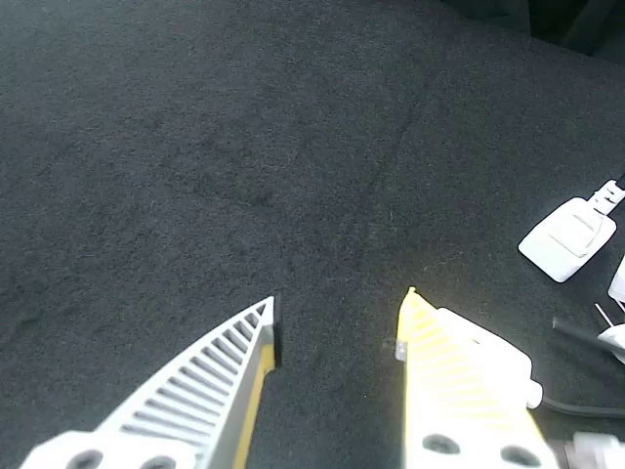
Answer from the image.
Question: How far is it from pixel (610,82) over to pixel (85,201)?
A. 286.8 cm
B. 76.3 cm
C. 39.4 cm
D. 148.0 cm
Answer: C.

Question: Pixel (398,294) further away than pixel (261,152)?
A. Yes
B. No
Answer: B.

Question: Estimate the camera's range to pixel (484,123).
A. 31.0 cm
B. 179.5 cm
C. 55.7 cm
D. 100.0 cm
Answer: A.

